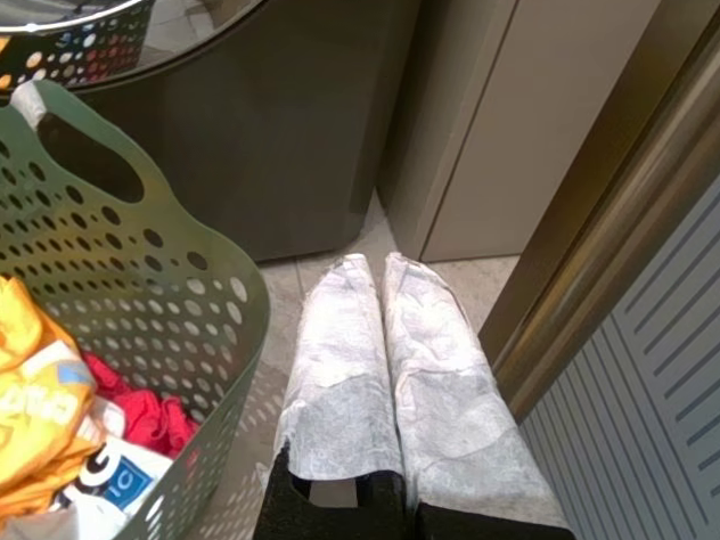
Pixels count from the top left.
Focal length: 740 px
Question: If I'm looking through this camera, how far away is the spot at pixel (x=59, y=155)? Give it in cm.
Answer: 56.9cm

Question: Of the spot at pixel (x=458, y=121) and the spot at pixel (x=618, y=186), is the latter farther from the camera?
Answer: no

Question: please estimate depth for the spot at pixel (x=183, y=93)
Give it in cm.
Answer: 65.1cm

Question: Along the viewing direction, how far away is the spot at pixel (x=575, y=435)? Give it in cm.
Answer: 41.3cm

Question: At what distance from the camera does the spot at pixel (x=88, y=157) appear? Give it in cm.
Answer: 56.9cm

Question: For the log: distance between the spot at pixel (x=575, y=435) and the spot at pixel (x=183, y=93)? Give it in cm.
Answer: 44.1cm

